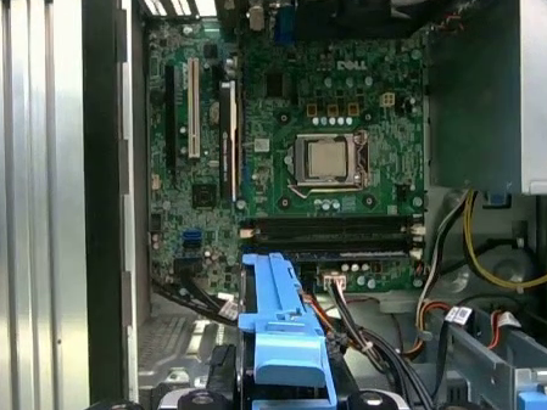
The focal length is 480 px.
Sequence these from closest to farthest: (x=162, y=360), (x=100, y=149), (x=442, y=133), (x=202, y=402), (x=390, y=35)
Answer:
(x=202, y=402) → (x=100, y=149) → (x=162, y=360) → (x=390, y=35) → (x=442, y=133)

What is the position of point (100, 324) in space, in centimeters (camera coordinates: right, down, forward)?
(-9.8, 6.7, 27.1)

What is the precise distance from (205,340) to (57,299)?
0.553ft

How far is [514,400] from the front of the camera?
301 mm

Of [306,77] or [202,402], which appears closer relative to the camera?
[202,402]

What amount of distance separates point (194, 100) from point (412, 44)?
0.200m

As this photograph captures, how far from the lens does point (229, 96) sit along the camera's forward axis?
1.164 feet

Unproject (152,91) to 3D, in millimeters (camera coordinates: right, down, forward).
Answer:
(-106, -99, 413)

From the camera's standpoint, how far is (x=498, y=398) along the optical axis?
31.9 centimetres

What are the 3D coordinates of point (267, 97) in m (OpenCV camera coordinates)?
(-0.006, -0.095, 0.422)

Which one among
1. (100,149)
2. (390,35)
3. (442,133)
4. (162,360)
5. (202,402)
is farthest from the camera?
(442,133)

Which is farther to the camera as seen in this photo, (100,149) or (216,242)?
(216,242)

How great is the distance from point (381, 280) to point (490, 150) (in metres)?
0.158

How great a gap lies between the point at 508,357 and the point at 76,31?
459 mm

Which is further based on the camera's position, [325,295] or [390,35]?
[325,295]

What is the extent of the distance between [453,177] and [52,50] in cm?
37.0

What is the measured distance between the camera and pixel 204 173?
16.66 inches

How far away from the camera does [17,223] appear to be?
43.7 cm

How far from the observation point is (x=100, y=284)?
0.270 m

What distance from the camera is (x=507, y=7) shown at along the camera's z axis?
0.302 metres

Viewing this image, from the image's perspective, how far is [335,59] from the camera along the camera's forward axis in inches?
16.66

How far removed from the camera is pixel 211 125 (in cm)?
41.8

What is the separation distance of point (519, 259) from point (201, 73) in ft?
1.094
